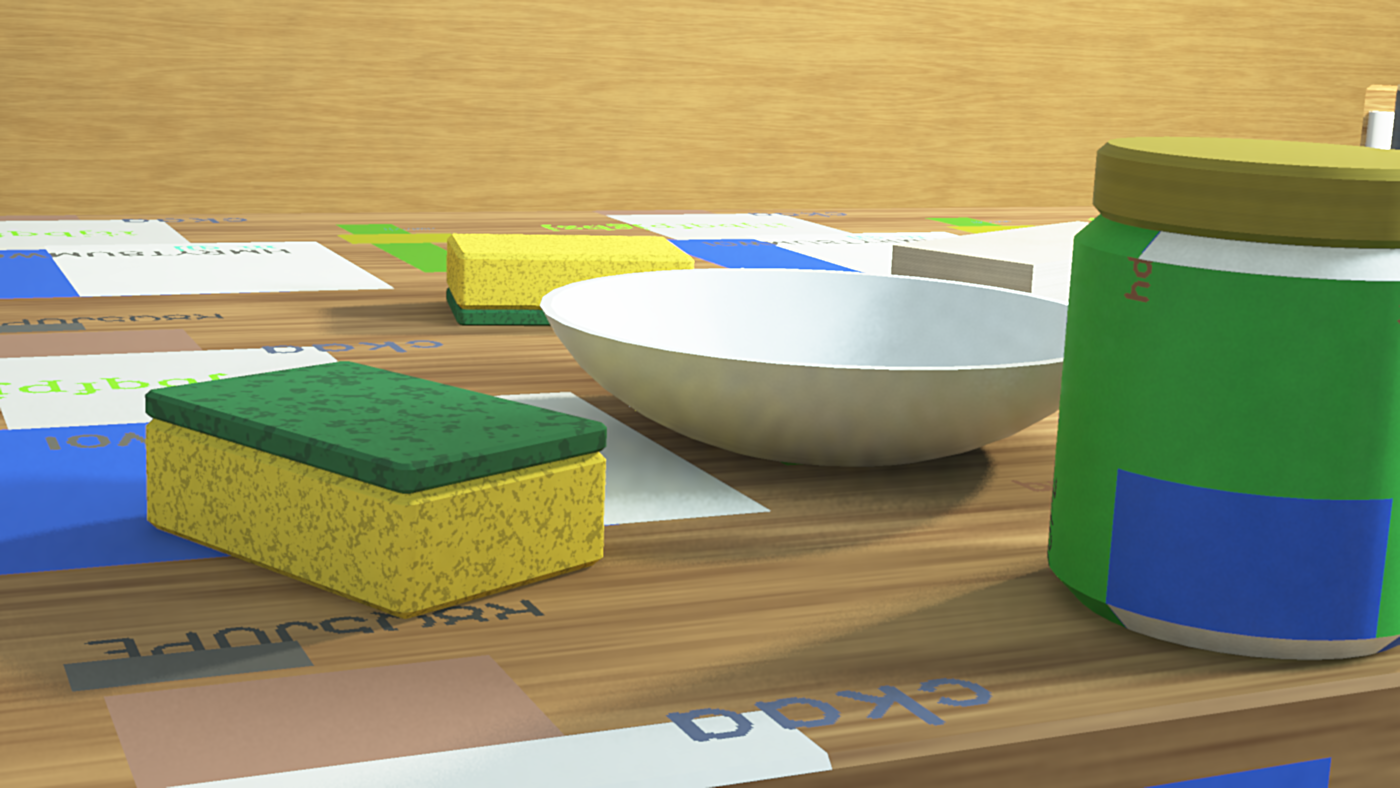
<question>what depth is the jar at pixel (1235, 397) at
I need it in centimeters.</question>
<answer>35.4</answer>
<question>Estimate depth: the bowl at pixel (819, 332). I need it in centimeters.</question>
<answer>60.1</answer>
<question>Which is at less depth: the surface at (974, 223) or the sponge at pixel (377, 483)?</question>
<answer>sponge at pixel (377, 483)</answer>
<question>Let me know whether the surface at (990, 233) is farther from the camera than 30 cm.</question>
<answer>Yes.</answer>
